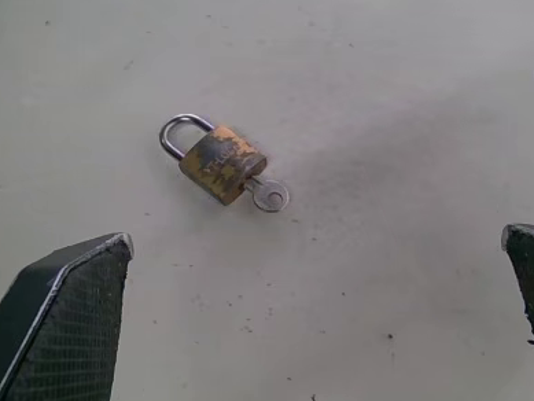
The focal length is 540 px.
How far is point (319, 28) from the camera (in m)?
0.24
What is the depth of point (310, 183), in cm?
20.3
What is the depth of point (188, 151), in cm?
19.8
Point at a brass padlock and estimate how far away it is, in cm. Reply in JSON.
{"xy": [223, 162], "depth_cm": 19.4}
